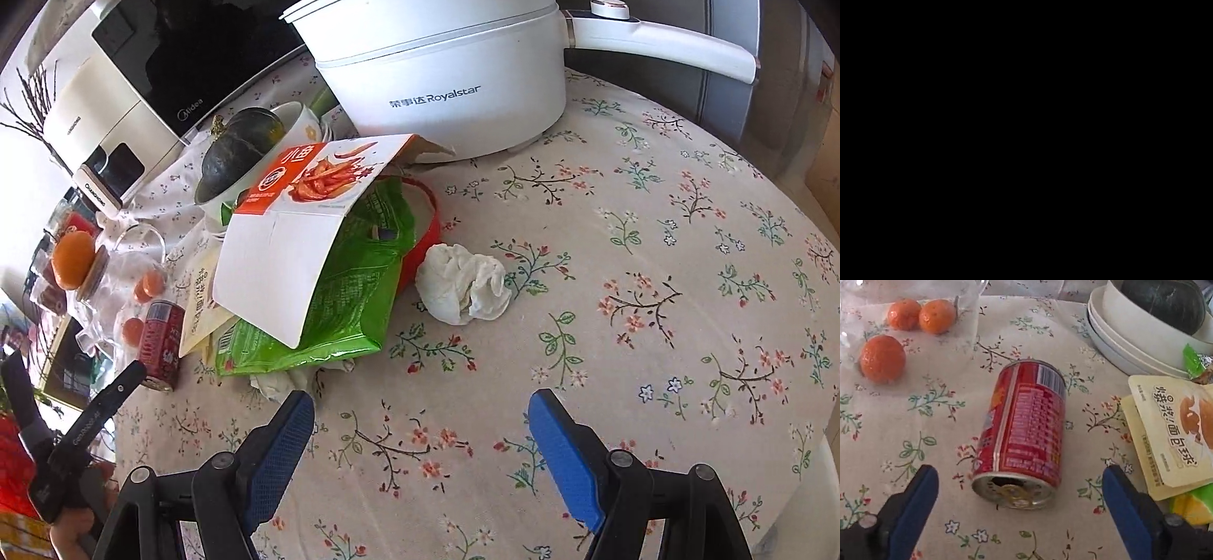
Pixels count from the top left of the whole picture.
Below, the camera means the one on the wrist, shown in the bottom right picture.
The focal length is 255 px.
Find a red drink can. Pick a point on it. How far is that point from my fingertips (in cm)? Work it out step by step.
Where the fingertips would meet: pixel (1018, 469), depth ≈ 13.1 cm
Red drink can: pixel (1022, 429), depth ≈ 13.6 cm
Ahead = object depth − fingertip depth = 13.6 − 13.1 = 0.5 cm
Right of the fingertips ≈ 0.2 cm
Down from the fingertips ≈ -2.1 cm
Straight-line distance = √(ahead² + right² + down²) = √(0.5² + 0.2² + (-2.1)²) = 2.2 cm
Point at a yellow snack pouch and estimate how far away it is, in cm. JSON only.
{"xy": [1179, 429], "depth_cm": 15.8}
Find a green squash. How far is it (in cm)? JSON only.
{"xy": [1165, 296], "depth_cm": 20.1}
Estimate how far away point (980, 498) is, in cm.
15.2
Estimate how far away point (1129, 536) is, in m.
0.077
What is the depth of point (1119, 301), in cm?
22.0
